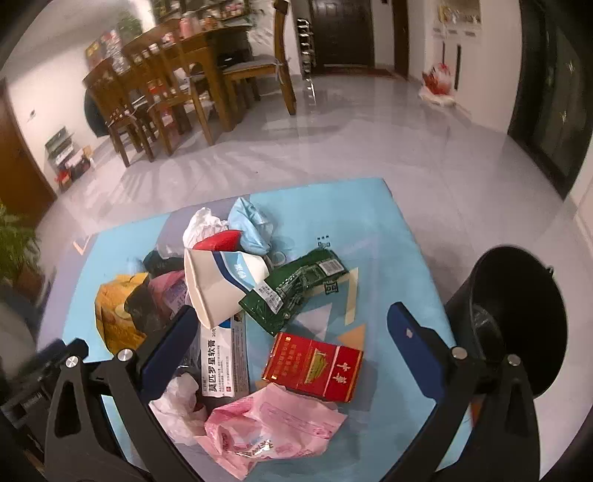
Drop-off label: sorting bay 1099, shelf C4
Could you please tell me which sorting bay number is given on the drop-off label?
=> Sorting bay 1099
Quick one: depth of the snack wrapper located at x=297, y=289? Answer in a sentence.
=> Measured from the camera, the snack wrapper located at x=297, y=289 is 23cm away.
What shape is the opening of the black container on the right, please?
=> Its opening is round.
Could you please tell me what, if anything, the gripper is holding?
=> Nothing
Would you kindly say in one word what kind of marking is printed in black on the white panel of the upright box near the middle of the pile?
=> Text
Which is closest to the camera between the red carton located at x=315, y=367 and the blue mat located at x=389, y=237? Answer in a sentence.
=> The red carton located at x=315, y=367 and the blue mat located at x=389, y=237 differ in depth, and the closer of them is the red carton.
Can you tell how far point x=323, y=408 is from the camera? Tell me briefly.
=> The distance from the camera to point x=323, y=408 is 16cm.
What's the depth of the paper cup located at x=218, y=282 in this frame? Answer in a sentence.
=> Along the camera's viewing axis, the paper cup located at x=218, y=282 is 22cm out.
